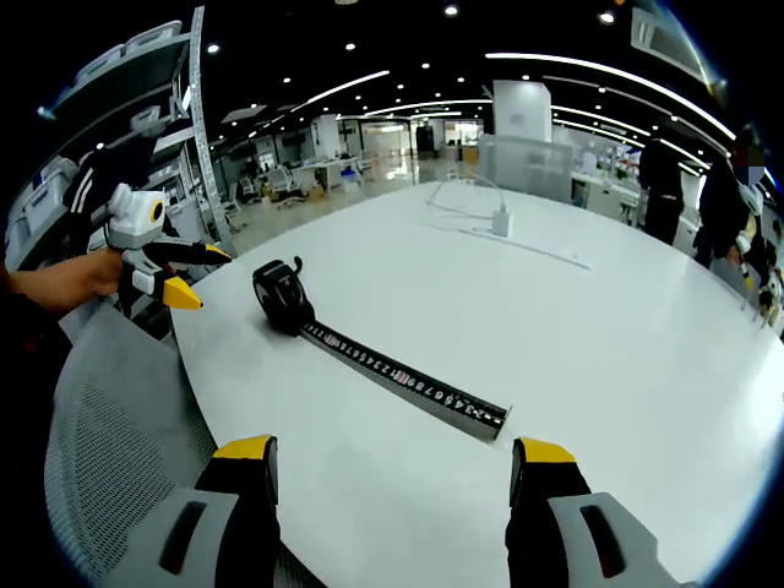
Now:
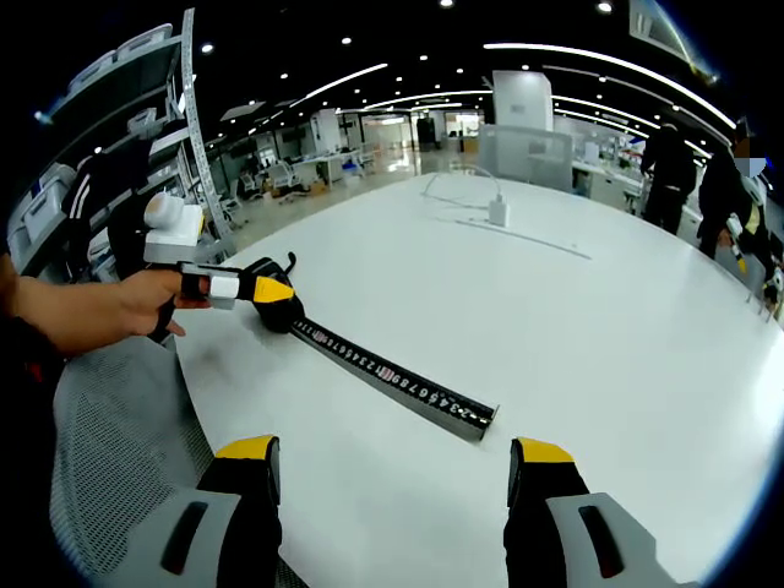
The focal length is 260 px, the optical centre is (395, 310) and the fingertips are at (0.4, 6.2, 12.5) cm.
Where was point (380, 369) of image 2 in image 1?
[395, 372]
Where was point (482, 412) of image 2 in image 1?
[496, 413]
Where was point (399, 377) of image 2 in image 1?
[415, 381]
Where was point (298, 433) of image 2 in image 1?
[303, 432]
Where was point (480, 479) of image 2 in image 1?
[494, 477]
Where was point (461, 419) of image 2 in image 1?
[476, 420]
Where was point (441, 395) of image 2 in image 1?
[456, 397]
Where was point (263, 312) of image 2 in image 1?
[272, 315]
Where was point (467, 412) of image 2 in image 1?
[481, 413]
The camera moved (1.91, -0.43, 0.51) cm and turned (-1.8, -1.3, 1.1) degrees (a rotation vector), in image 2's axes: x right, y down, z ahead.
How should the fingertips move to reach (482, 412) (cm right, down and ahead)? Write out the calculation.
In image 1: (496, 413)
Lens distortion: too large to triangulate
Estimated depth: about 18.5 cm
Right of the camera: about 6.8 cm
Down from the camera: about 8.0 cm
Offset = (right, down, depth) - fingertips = (6.8, 8.0, 18.5) - (0.4, 6.2, 12.5) = (6.4, 1.8, 6.0) cm
Between the fingers? no
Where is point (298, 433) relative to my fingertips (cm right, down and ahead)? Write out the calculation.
In image 1: (303, 432)
Lens distortion: too large to triangulate
Estimated depth: about 20.0 cm
Right of the camera: about -8.6 cm
Down from the camera: about 10.8 cm
Offset = (right, down, depth) - fingertips = (-8.6, 10.8, 20.0) - (0.4, 6.2, 12.5) = (-9.0, 4.6, 7.5) cm
Between the fingers? no
